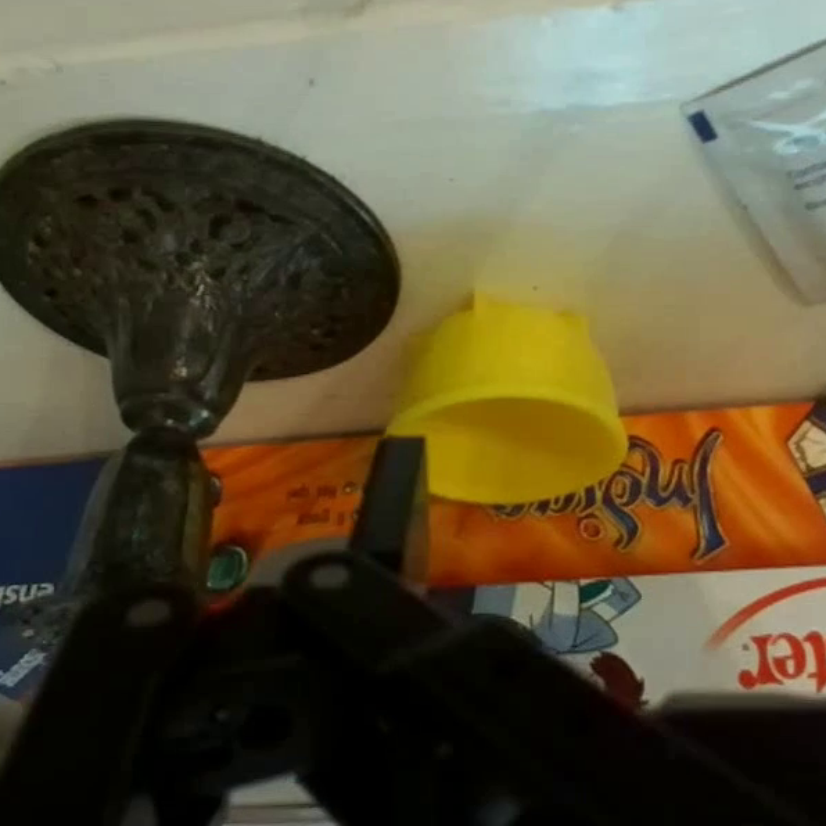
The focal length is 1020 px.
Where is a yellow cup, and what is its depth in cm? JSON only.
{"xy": [548, 446], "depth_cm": 25.7}
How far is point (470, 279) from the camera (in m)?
0.240
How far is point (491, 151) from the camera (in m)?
0.206
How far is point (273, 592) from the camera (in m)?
0.116
